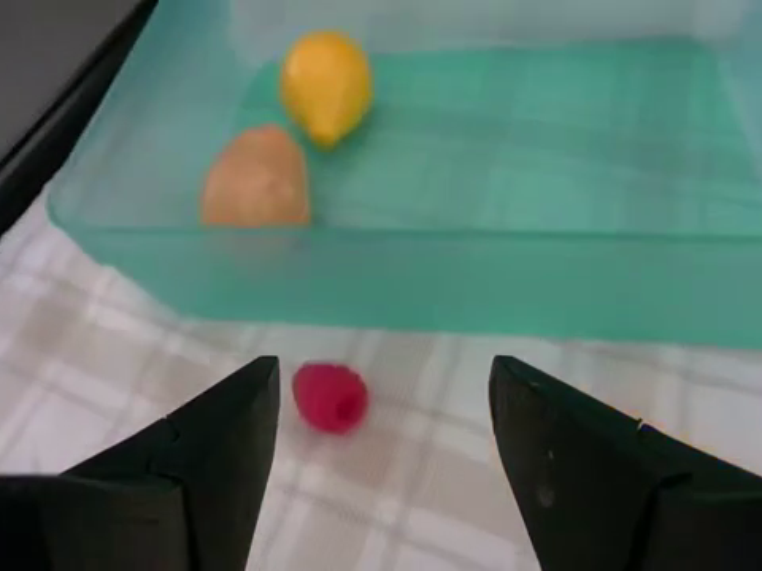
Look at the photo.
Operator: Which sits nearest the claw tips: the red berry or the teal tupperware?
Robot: Looking at the red berry and the teal tupperware, the one closer to the robot's fingers is the red berry.
